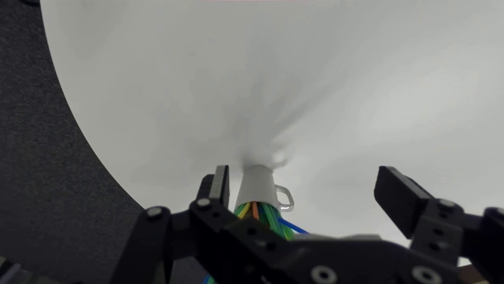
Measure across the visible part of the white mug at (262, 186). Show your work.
Real span ≈ 9.8 cm
Opposite edges: (240, 185), (288, 189)
Span in pixels = √((288 - 240)² + (189 - 185)²) = 48 px
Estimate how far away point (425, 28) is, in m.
0.386
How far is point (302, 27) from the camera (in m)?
0.395
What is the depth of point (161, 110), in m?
0.498
